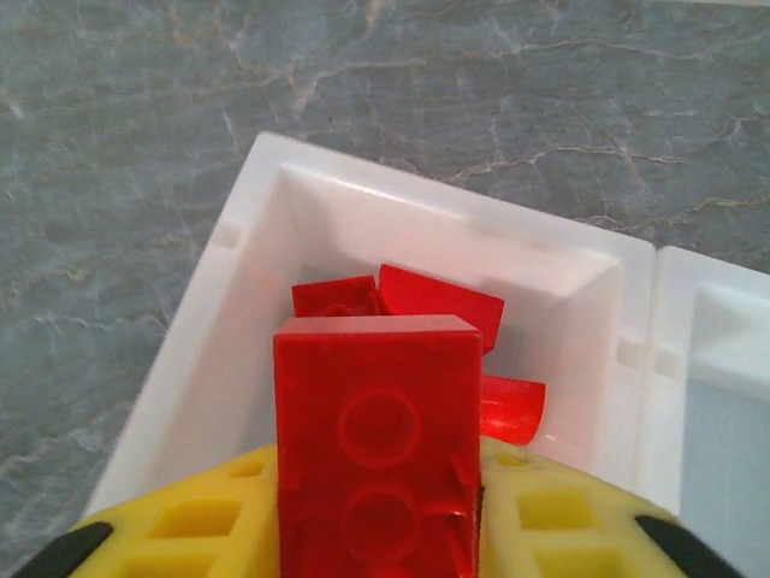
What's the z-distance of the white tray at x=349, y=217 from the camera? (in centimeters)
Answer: 15.1 centimetres
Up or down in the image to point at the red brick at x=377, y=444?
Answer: up
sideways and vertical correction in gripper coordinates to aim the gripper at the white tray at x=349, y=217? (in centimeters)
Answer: left 1.2 centimetres; up 2.7 centimetres
